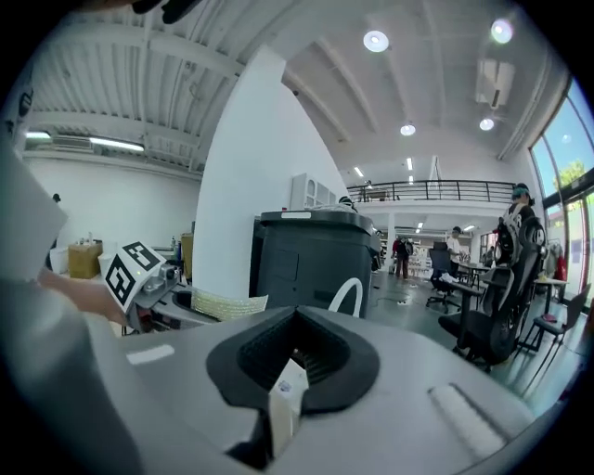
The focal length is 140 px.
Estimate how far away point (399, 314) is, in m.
1.582
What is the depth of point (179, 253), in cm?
129.8
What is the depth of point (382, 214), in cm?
465.9
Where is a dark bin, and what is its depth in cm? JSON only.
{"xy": [312, 251], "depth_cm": 53.0}
